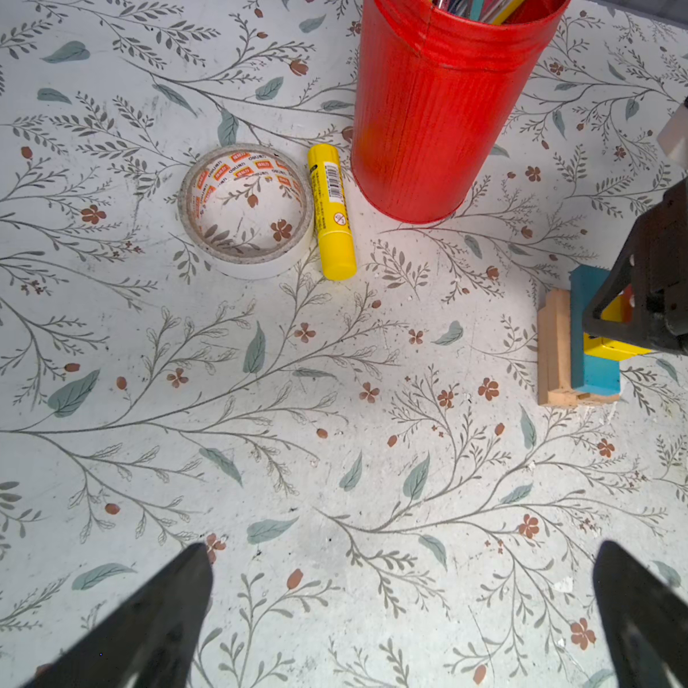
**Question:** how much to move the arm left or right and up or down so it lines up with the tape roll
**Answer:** Left by 0.116 m; up by 0.041 m

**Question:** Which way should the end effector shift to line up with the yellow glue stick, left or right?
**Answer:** Left

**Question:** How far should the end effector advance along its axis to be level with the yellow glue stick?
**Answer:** 0.235 m

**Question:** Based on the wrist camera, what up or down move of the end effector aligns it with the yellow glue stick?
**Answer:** Up by 0.042 m

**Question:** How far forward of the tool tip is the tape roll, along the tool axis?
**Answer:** 0.251 m

